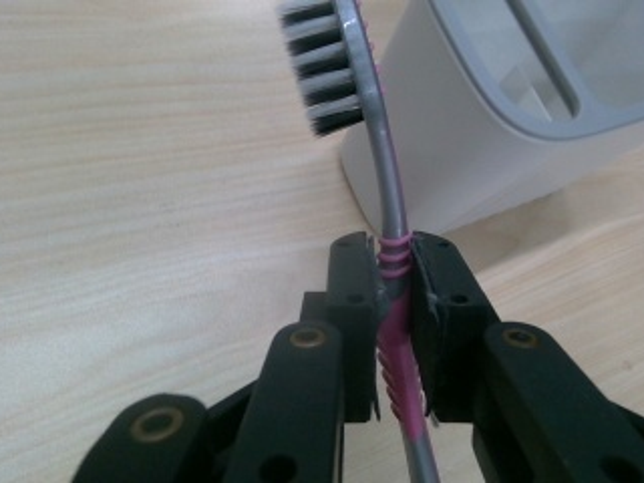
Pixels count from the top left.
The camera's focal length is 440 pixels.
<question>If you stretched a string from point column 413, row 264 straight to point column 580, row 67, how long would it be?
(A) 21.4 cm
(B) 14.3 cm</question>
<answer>A</answer>
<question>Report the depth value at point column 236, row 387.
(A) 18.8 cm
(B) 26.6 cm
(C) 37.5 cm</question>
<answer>A</answer>
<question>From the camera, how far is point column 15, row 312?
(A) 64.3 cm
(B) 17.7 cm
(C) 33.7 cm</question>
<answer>B</answer>
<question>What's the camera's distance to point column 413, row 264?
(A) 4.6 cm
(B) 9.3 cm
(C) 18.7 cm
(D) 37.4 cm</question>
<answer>B</answer>
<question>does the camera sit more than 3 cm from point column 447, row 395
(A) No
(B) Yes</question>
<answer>B</answer>
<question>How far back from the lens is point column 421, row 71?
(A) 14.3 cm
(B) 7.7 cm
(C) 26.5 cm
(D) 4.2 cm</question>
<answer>A</answer>
